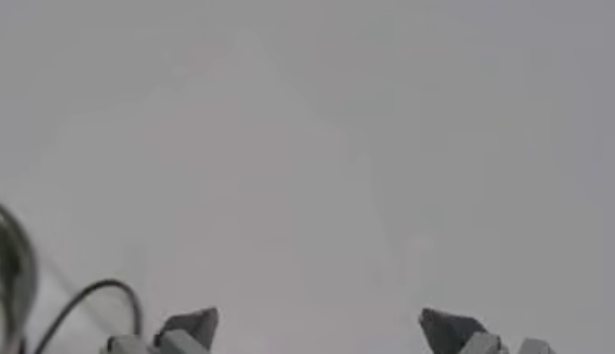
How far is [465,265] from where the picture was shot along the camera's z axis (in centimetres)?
36.9

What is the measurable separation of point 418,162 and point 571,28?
127 millimetres

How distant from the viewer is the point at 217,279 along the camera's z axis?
506 mm

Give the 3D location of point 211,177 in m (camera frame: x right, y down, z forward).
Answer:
(-0.091, 0.000, 0.505)

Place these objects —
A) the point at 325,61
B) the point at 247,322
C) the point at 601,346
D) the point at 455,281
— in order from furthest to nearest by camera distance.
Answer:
1. the point at 247,322
2. the point at 325,61
3. the point at 455,281
4. the point at 601,346

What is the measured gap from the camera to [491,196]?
0.357 metres

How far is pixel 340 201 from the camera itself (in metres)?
0.426

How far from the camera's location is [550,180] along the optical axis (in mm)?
338

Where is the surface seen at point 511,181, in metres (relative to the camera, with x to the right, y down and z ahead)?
(0.133, 0.003, 0.350)

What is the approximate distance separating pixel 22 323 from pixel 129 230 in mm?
275

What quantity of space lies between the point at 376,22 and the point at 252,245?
0.219 m

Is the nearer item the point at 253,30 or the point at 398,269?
the point at 398,269

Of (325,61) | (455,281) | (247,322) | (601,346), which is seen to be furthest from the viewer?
(247,322)

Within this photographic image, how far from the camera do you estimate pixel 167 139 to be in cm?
53.8

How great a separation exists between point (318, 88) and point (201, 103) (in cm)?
13.3

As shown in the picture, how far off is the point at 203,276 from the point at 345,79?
23.9cm

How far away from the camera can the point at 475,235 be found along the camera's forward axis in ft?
1.196

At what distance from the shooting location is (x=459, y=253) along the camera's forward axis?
37.2 cm

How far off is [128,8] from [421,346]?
1.433 ft

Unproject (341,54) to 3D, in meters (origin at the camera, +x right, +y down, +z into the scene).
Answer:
(0.026, -0.094, 0.417)

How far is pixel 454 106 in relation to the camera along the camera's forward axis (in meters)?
0.370

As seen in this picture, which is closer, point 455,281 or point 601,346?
point 601,346

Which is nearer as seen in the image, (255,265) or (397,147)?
(397,147)
